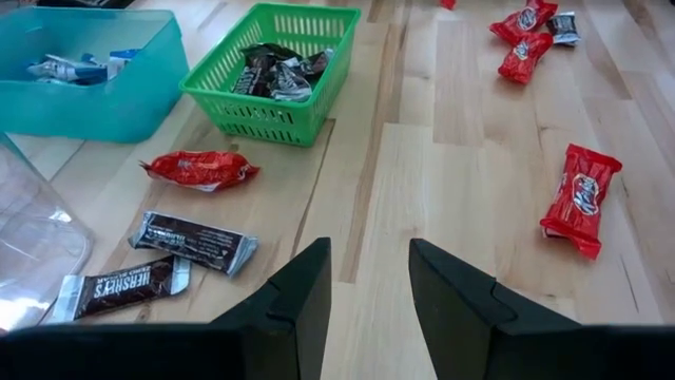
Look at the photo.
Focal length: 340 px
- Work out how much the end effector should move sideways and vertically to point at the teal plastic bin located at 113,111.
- About 198 mm left and 23 mm up.
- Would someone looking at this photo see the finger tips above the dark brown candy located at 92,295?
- Yes.
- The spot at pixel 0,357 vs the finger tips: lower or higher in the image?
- The spot at pixel 0,357 is lower in the image.
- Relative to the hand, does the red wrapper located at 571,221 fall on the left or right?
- Right.
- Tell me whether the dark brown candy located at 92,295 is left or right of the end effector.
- Left, judging by the image.
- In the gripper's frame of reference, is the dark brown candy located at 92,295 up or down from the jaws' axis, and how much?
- It's 79 mm down in the gripper's frame.
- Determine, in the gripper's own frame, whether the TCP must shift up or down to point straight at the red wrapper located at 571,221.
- The gripper should go down.
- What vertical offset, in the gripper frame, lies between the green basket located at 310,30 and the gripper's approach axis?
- Move 93 mm up.
